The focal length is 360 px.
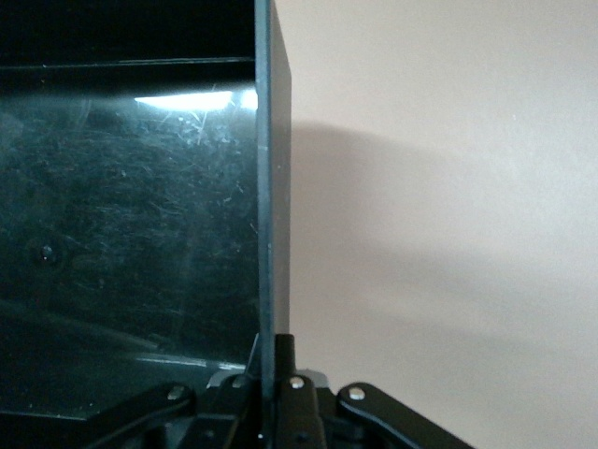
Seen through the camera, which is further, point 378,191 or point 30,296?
point 378,191

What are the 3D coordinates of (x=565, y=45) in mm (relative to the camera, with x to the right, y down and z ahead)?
(197, -134, 267)

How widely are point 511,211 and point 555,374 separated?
0.492 ft

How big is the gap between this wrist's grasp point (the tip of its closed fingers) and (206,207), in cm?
9.3

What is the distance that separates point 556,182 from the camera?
0.283 metres

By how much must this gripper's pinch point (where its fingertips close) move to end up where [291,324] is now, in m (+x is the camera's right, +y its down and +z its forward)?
(0.002, 0.027, 0.155)

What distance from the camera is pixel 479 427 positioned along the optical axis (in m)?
0.323

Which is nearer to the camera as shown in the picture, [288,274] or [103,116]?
[288,274]

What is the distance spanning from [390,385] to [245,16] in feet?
1.002

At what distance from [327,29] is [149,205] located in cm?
18.8

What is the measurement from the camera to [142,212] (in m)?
0.211

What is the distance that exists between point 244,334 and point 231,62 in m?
0.154

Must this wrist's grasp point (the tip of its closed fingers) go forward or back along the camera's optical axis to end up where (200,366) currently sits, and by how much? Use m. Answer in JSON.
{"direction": "forward", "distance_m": 0.056}

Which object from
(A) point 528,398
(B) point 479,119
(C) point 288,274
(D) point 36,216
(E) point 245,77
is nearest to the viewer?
(C) point 288,274

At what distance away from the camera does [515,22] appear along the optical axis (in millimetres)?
266

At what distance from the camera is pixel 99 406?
224mm

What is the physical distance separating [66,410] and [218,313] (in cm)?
11.8

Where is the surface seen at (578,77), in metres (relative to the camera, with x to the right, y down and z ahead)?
(0.209, -0.112, 0.269)

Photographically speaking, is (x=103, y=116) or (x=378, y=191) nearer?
(x=103, y=116)

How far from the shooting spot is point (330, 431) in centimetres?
10.6

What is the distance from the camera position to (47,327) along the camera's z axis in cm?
22.7

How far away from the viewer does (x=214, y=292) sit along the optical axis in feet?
0.703

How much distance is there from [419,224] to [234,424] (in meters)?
0.239

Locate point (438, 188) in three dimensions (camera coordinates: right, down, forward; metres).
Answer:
(0.110, -0.030, 0.290)

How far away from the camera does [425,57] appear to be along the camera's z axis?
274mm

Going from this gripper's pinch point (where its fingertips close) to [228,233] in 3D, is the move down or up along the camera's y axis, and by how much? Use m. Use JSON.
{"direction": "up", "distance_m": 0.055}

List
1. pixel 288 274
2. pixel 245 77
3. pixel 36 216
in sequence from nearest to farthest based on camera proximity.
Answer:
pixel 288 274 → pixel 245 77 → pixel 36 216
